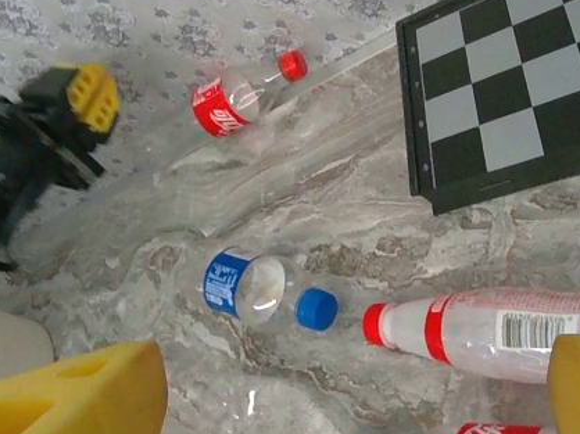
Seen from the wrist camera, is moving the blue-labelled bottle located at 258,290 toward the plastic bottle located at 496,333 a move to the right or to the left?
Right
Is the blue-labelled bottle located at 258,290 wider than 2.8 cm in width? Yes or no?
Yes
